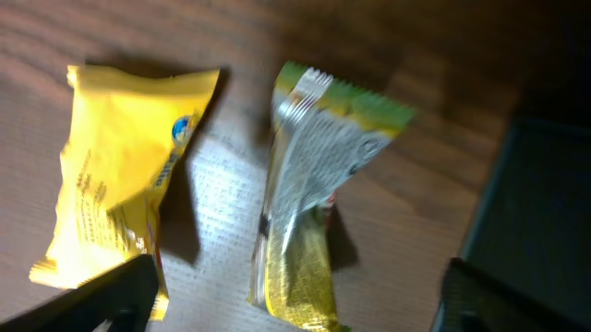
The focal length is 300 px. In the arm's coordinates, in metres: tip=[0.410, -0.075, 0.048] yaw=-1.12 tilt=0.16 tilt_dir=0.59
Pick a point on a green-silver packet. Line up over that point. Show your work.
Green-silver packet: at (309, 193)
Where the gripper would land: (297, 233)
Error right in the image ≈ 0.005 m
Error up in the image ≈ 0.019 m
Image right, in the arm's axes = (cos(yaw), sin(yaw)) = (cos(-1.12), sin(-1.12)) = (0.436, -0.900)
Image up, in the arm's axes = (-sin(yaw), cos(yaw)) = (0.900, 0.436)
Move = error right · image right + error up · image up = 0.005 · (0.436, -0.900) + 0.019 · (0.900, 0.436) = (0.019, 0.004) m
Target = tip + move = (0.410, -0.075) + (0.019, 0.004) = (0.429, -0.071) m
Distance to move = √(0.019² + 0.004²) = 0.019 m
Lined up already (within 0.02 m)? 0.019 < 0.02, so yes
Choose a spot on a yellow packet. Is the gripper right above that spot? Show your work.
Yellow packet: at (116, 175)
Where the gripper would land: (297, 233)
Error right in the image ≈ -0.069 m
Error up in the image ≈ 0.023 m
Image right, in the arm's axes = (cos(yaw), sin(yaw)) = (cos(-1.12), sin(-1.12)) = (0.436, -0.900)
Image up, in the arm's axes = (-sin(yaw), cos(yaw)) = (0.900, 0.436)
Move = error right · image right + error up · image up = -0.069 · (0.436, -0.900) + 0.023 · (0.900, 0.436) = (-0.009, 0.072) m
Target = tip + move = (0.410, -0.075) + (-0.009, 0.072) = (0.401, -0.003) m
Distance to move = √((-0.009)² + 0.072²) = 0.073 m
Lined up (within 0.02 m)? 0.073 ≥ 0.02, so no
